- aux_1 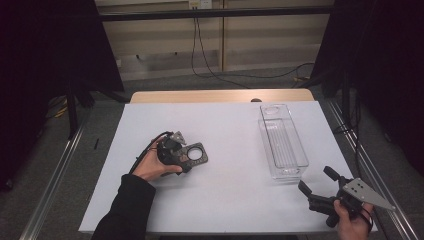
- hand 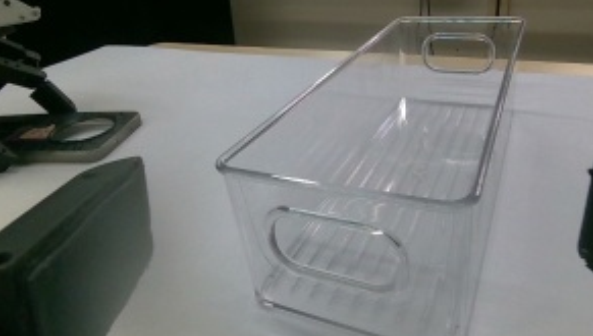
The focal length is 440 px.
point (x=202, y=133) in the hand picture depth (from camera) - 0.384 meters
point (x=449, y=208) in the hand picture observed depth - 0.134 meters
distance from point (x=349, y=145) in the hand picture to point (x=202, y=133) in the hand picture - 0.150 meters
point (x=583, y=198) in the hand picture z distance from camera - 0.239 meters
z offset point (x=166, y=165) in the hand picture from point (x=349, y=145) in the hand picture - 0.052 meters
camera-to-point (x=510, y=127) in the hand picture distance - 0.317 meters
